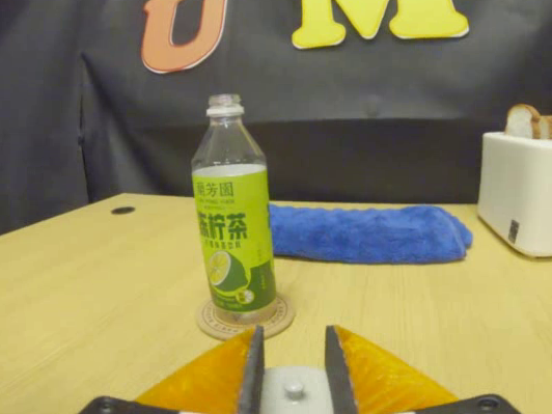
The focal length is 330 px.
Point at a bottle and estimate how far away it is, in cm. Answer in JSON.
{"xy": [230, 178], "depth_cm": 23.7}
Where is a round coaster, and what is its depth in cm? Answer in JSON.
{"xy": [216, 327], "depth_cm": 25.6}
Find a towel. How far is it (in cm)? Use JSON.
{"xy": [414, 233], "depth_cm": 42.5}
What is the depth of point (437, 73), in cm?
53.2
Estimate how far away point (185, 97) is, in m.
0.746
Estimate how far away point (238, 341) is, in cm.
12.1
